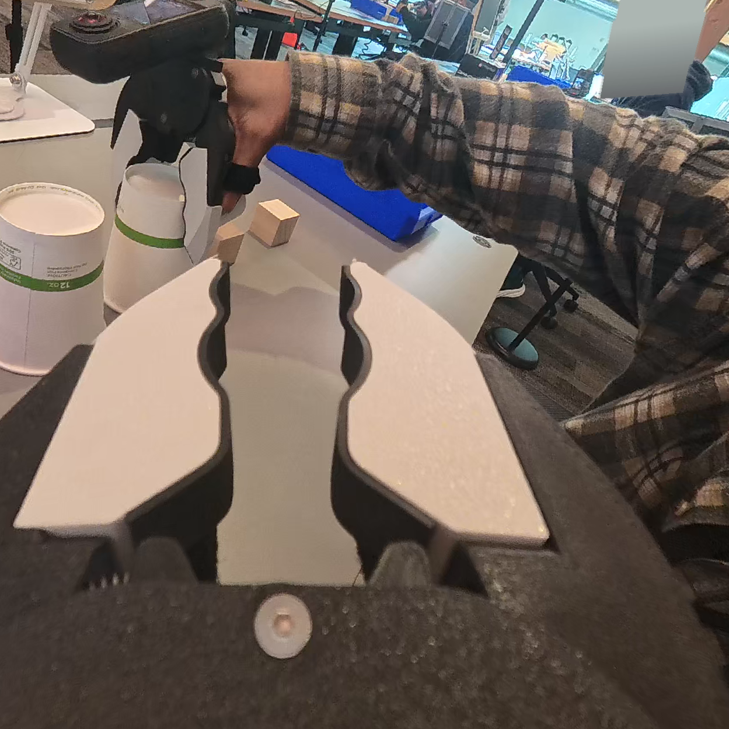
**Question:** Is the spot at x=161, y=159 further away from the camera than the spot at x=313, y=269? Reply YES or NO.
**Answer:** NO

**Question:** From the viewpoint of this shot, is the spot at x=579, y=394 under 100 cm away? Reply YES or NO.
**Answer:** NO

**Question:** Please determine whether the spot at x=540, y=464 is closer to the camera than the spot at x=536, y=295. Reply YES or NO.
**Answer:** YES

